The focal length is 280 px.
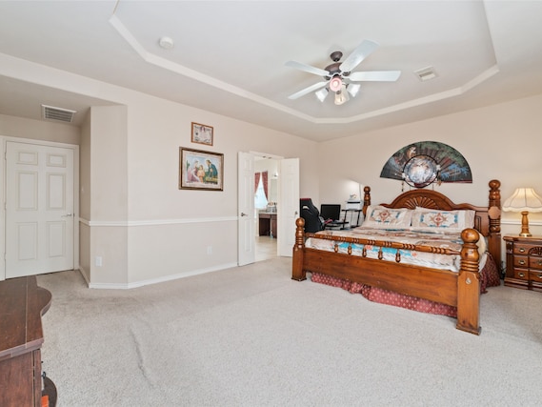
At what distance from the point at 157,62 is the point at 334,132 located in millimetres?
3642

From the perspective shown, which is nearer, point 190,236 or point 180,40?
point 180,40

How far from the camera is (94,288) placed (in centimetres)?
363

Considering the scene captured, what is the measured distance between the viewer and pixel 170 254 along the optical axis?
4040 millimetres

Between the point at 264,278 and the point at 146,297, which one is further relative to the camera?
the point at 264,278

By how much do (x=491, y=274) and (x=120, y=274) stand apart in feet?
15.9

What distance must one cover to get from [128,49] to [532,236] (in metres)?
5.23

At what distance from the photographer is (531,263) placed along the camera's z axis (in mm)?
3486

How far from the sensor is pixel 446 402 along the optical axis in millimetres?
1561

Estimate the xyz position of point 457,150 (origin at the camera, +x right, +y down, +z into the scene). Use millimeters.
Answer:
(3039, -868, 4494)

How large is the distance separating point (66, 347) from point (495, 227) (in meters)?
5.31

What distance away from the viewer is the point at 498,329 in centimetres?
243

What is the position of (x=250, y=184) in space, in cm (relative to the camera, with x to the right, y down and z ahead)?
(-36, -34, 502)

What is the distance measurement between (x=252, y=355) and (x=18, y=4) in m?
3.13

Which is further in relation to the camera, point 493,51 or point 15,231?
point 15,231

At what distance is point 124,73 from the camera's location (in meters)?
3.17

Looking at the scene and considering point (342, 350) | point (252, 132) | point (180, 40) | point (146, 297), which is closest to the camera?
point (342, 350)

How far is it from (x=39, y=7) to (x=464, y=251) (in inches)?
158

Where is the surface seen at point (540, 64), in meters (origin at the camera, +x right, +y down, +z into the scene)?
(2.83, -1.46, 2.89)

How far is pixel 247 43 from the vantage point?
270 cm

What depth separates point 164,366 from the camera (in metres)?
1.91

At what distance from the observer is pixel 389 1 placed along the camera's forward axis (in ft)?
6.97

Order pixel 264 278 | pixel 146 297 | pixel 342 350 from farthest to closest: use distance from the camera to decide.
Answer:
pixel 264 278, pixel 146 297, pixel 342 350
